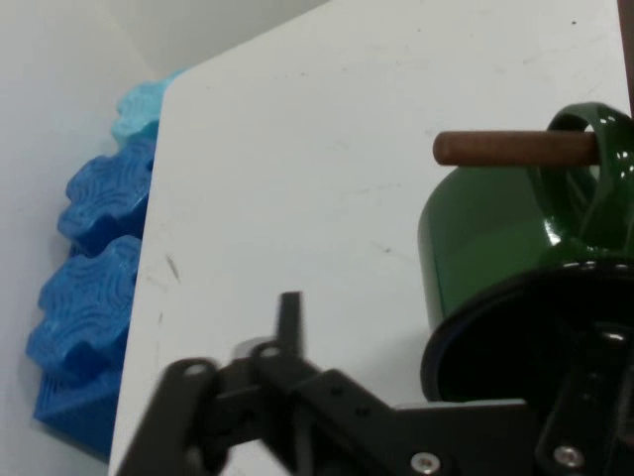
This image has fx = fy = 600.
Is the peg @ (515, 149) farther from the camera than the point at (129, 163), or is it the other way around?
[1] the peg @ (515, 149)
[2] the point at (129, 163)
2
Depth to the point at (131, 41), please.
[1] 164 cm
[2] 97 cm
2
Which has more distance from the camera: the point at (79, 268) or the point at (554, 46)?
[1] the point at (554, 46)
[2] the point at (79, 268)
2
